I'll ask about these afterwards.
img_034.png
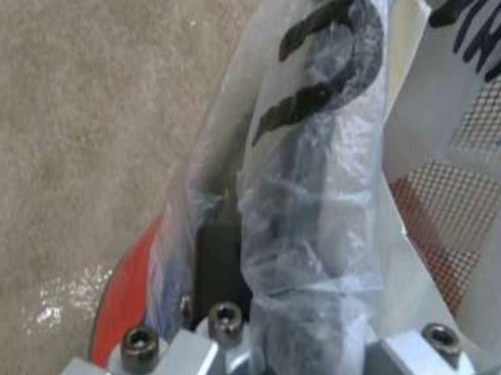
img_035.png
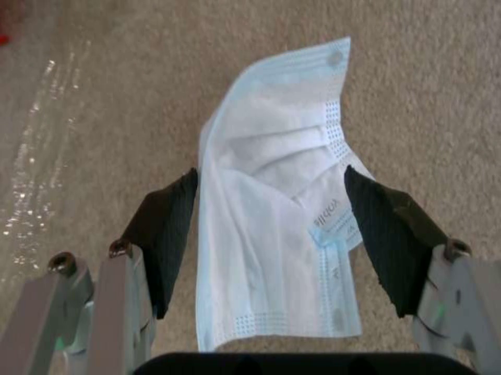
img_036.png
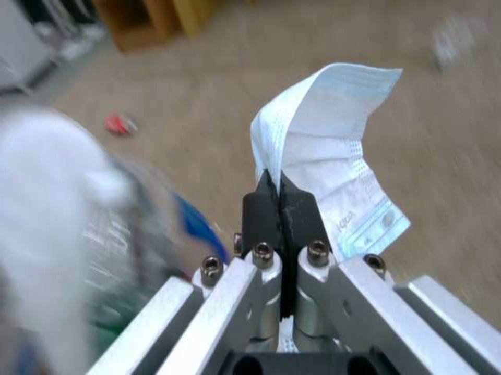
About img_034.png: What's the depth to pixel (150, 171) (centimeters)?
49.8
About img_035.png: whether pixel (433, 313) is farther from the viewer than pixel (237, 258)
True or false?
False
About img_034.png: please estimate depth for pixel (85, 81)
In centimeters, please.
51.5
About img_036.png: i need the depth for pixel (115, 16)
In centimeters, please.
154.2
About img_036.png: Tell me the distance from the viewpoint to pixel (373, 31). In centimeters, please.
96.8
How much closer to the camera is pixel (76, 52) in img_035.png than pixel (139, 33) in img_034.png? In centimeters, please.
40.0
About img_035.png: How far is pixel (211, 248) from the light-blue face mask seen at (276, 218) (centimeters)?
3.9
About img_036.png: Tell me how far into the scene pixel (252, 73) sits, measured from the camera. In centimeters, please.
106.3
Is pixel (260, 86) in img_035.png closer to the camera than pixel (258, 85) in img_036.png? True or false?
True
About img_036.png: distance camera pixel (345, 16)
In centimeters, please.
109.8
